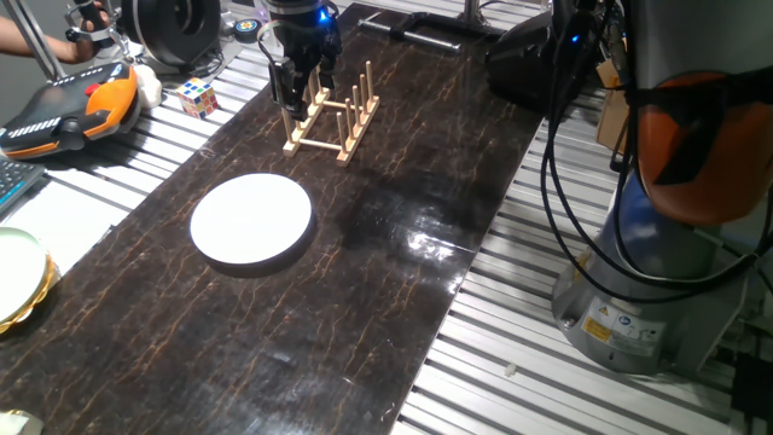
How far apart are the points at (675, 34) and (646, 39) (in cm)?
2.9
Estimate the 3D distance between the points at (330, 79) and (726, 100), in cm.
54.4
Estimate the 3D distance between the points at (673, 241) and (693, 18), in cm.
20.5
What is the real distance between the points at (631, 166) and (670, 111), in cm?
8.2
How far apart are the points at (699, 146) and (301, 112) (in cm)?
50.5
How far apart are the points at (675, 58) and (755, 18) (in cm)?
5.9
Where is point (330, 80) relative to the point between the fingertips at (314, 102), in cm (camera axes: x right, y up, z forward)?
2.2, 3.6, 1.4
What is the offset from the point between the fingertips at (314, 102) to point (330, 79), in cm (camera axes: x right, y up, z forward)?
2.2, 3.7, 1.2
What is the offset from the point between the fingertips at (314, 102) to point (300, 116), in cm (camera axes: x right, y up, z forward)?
-1.6, -2.8, -3.7
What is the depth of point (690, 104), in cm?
46.3
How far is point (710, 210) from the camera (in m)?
0.485
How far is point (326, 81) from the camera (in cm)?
84.7
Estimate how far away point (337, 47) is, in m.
0.815
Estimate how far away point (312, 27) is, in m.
0.702
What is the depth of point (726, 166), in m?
0.463
